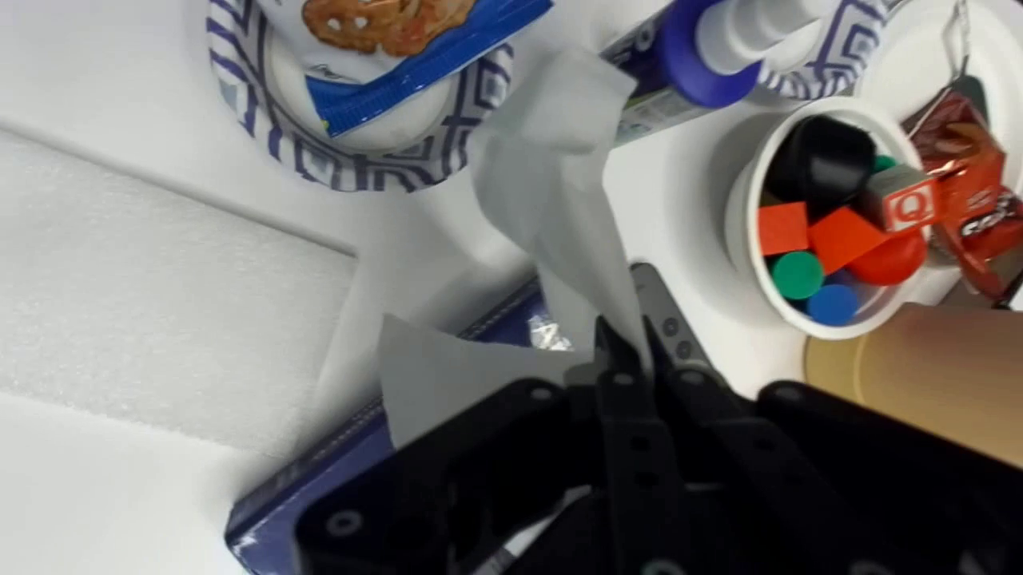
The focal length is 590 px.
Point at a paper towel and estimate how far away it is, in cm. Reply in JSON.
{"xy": [172, 302], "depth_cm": 29.7}
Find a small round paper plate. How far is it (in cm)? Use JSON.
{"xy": [349, 168], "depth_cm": 29.9}
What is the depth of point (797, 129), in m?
0.35
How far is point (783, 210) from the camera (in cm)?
35.4
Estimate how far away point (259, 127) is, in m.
0.28
